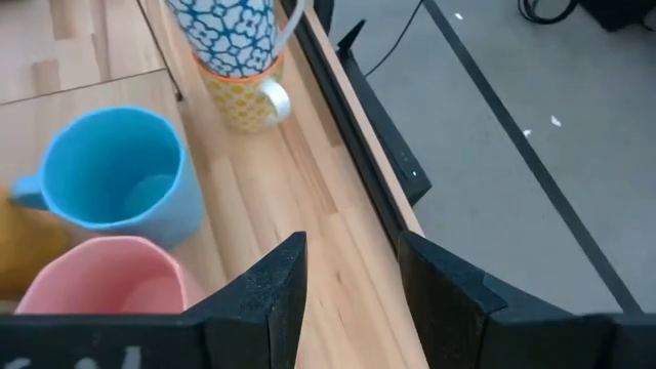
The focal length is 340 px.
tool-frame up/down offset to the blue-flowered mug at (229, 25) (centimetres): up 8.1
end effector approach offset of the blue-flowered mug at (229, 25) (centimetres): 17.7
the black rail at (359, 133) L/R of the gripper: right
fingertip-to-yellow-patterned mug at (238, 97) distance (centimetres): 24.9
